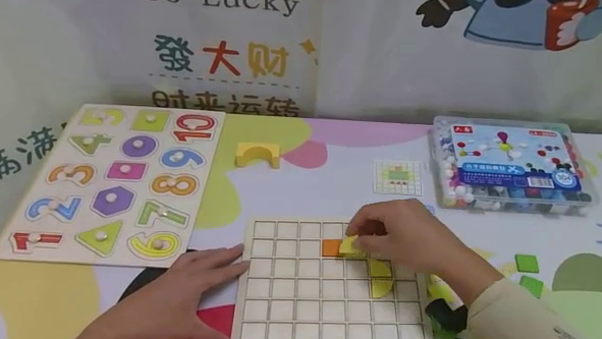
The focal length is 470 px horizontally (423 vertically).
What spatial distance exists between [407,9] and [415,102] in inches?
7.28

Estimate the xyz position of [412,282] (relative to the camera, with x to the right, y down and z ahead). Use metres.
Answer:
(0.133, 0.151, 0.555)

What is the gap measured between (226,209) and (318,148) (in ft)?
0.566

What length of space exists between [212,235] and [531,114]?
1.832 feet

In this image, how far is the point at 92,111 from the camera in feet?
2.455

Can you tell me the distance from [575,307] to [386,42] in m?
0.462

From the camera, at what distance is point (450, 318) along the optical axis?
0.470m

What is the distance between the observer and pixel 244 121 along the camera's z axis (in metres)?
0.748

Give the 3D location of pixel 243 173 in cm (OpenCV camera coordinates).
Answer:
(-8.1, 0.7, 67.5)

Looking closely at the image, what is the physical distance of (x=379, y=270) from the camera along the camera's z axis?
56.9cm

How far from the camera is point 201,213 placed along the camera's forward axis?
0.626m

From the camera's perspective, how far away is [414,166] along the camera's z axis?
68.9cm

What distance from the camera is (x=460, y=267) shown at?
44.4 cm

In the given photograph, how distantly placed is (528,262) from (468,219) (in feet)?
0.312

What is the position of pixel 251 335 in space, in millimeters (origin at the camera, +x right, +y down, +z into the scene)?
(-54, 201, 515)

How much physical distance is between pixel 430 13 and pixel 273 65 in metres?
0.249

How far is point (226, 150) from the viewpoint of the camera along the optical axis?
2.294ft

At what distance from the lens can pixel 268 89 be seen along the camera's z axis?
0.778m
